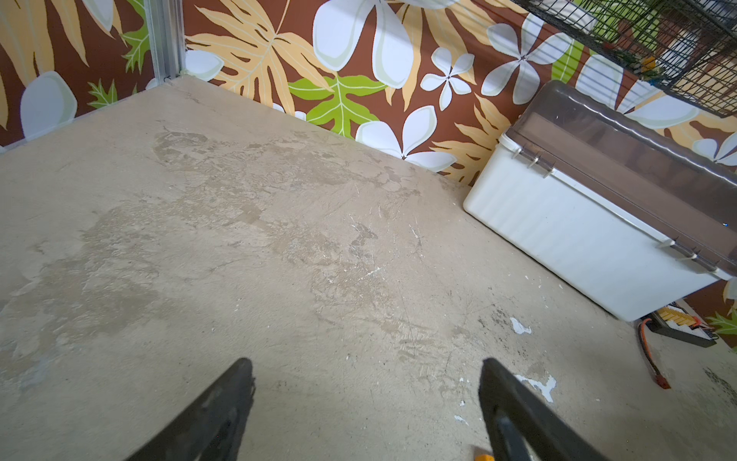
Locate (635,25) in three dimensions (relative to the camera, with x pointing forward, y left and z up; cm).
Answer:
(41.9, -43.6, 30.6)

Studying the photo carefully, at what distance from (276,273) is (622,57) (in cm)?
51.1

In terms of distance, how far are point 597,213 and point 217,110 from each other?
0.59 metres

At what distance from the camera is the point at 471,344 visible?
28.0cm

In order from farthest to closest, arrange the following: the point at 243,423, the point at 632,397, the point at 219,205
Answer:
the point at 632,397 → the point at 219,205 → the point at 243,423

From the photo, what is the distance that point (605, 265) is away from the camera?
1.269 feet

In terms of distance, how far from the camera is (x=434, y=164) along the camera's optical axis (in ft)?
1.93

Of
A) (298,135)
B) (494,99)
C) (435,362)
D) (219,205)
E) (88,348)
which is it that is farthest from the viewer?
(494,99)

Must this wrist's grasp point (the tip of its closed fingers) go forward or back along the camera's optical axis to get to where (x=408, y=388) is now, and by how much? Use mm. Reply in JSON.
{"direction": "forward", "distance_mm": 129}

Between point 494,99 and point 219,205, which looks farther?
point 494,99

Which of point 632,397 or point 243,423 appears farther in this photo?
point 632,397

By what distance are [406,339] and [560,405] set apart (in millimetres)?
176

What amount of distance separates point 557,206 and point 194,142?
0.52m

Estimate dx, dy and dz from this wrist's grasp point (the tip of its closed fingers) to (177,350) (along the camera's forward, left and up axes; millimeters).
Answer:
(90, 134, -31)

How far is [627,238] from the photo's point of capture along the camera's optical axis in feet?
1.17

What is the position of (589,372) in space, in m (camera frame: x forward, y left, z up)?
(0.315, -0.272, -0.166)

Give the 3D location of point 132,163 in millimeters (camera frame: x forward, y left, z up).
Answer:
(281, 255, 65)

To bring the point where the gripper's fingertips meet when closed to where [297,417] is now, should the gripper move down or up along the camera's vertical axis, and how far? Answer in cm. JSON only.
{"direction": "down", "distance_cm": 7.4}

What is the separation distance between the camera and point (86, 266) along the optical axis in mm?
199

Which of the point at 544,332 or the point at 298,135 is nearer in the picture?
the point at 544,332

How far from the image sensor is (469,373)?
0.26 metres

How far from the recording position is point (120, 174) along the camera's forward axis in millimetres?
267

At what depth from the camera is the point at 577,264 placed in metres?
0.41

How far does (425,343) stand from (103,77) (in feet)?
1.82

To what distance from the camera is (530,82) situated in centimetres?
48.3

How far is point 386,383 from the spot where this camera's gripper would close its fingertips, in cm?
14.7

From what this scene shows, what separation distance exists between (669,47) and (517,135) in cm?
32.8
